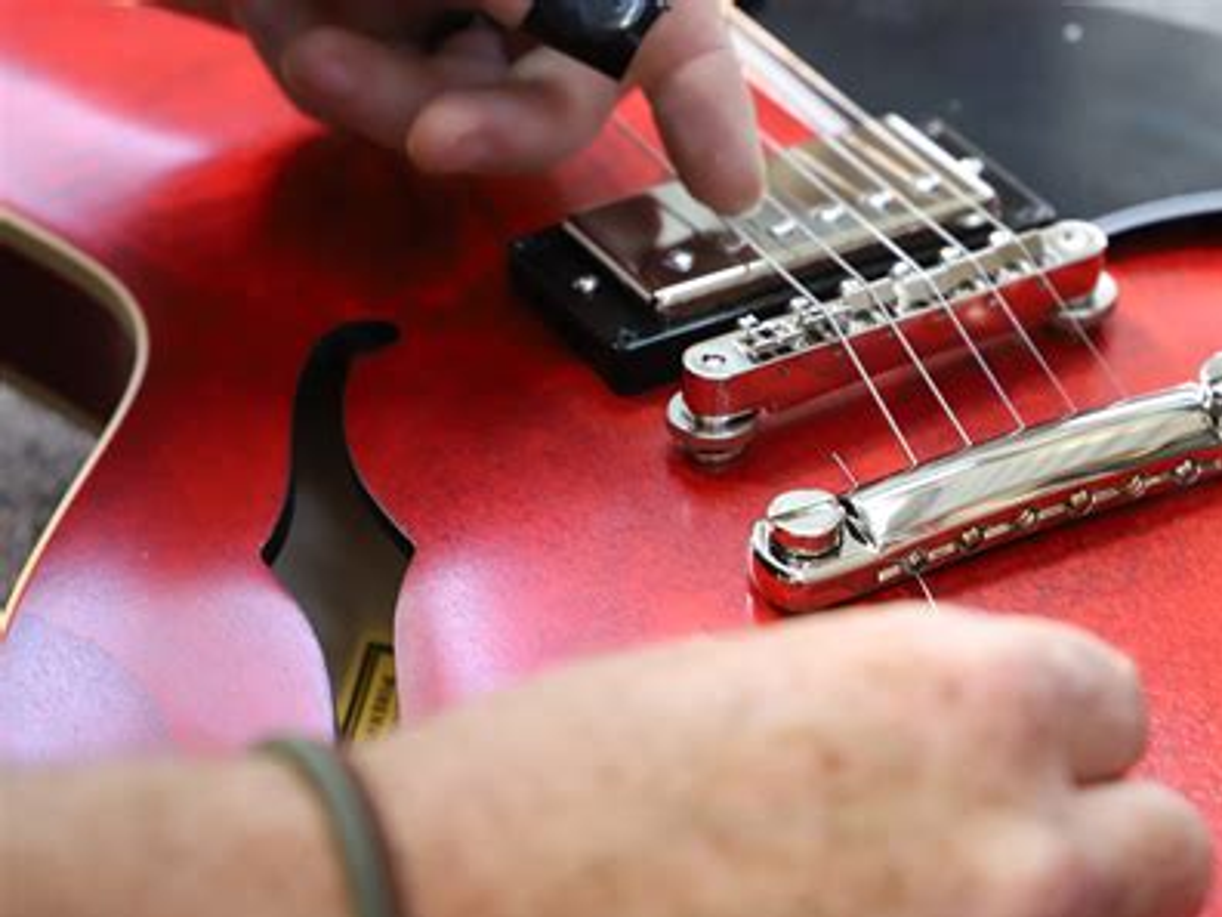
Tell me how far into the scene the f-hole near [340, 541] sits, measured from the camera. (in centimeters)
52.6
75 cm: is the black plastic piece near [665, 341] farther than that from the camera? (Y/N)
N
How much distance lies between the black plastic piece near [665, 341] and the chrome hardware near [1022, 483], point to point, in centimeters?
8.1
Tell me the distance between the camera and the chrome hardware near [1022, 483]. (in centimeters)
48.7
